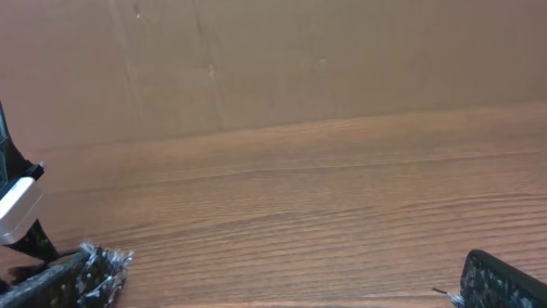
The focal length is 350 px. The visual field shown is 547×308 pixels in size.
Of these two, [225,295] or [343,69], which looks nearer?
[225,295]

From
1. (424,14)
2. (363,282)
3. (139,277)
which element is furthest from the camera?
(424,14)

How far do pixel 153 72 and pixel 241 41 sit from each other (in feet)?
0.548

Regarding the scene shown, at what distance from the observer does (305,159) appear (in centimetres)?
51.6

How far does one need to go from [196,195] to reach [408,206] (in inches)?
10.50

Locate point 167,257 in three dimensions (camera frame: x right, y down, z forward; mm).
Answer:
(-111, 108, 381)

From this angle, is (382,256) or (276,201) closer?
(382,256)

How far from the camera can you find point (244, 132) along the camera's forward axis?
0.633 meters

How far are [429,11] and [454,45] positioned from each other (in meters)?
0.071

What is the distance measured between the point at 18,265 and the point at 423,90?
61.6 cm

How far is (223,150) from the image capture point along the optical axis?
1.916 feet

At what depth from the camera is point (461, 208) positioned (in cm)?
36.8

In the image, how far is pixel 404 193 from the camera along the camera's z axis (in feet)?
1.340

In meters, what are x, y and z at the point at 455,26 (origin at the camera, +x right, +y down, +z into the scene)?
(0.290, -0.203, 0.535)

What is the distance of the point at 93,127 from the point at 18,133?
15.5 cm

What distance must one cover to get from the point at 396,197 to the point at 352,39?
0.287 m

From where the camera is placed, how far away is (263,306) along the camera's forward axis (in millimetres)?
307

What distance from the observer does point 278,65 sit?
0.595 metres

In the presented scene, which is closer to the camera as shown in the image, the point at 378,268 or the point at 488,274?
the point at 488,274

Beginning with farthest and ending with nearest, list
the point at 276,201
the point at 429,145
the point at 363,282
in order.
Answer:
the point at 429,145 → the point at 276,201 → the point at 363,282

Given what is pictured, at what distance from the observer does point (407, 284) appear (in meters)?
0.300

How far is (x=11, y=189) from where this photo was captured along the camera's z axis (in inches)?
9.75

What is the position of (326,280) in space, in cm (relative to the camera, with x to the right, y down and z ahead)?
(4.8, 11.3, 31.9)
